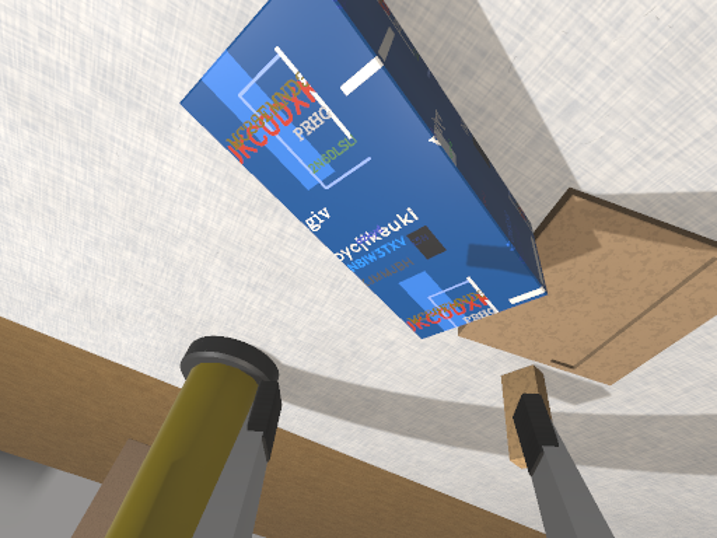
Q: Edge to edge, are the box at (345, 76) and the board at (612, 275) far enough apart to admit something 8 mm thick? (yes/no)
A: no
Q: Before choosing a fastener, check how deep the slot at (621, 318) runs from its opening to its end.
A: 3 mm
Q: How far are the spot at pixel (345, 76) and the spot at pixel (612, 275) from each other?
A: 196 mm
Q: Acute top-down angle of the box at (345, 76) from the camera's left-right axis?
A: 50°
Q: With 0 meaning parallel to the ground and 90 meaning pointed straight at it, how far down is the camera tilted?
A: 46°
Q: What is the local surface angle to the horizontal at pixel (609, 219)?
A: 1°
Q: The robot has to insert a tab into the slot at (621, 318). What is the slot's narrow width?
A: 20 mm
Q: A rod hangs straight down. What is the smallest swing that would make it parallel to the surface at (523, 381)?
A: 0°
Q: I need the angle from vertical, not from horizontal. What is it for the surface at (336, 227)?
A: 90°
